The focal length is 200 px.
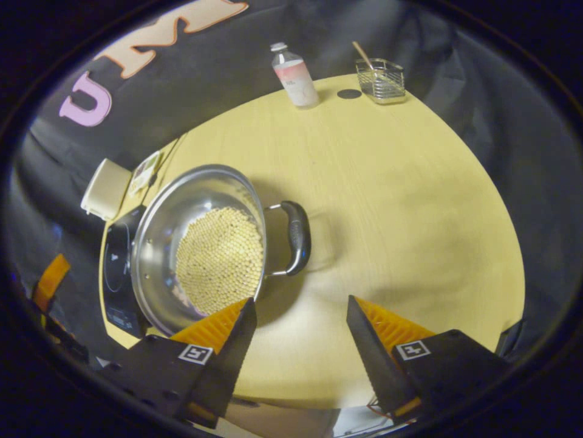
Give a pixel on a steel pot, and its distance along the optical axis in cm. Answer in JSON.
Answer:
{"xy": [164, 224], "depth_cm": 29.9}

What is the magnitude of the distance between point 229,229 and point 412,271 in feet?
0.849

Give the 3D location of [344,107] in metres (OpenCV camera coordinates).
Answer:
(0.101, -0.251, 0.319)

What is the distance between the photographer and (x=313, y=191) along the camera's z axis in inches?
10.48

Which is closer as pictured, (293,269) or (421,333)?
(421,333)

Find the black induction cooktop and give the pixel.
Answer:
[115, 274]

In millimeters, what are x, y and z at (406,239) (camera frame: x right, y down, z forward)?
(133, 27, 197)

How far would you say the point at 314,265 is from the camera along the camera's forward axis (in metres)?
0.226

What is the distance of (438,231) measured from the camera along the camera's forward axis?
184 millimetres

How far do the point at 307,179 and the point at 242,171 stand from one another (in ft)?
0.428

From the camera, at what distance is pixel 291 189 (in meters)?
0.280

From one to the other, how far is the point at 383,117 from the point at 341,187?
187 mm

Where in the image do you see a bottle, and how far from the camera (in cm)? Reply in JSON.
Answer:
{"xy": [294, 76], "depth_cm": 26.8}

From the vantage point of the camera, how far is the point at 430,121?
24.0 cm

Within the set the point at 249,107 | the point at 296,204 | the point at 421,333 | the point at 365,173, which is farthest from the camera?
the point at 249,107

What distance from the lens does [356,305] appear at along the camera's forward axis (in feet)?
0.403

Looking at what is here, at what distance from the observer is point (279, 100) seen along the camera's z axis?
0.408 metres

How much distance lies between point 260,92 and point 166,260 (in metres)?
0.525

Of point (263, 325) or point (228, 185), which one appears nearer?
point (263, 325)

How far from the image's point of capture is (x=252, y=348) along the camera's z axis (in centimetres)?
20.6

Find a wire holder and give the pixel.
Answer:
[381,79]
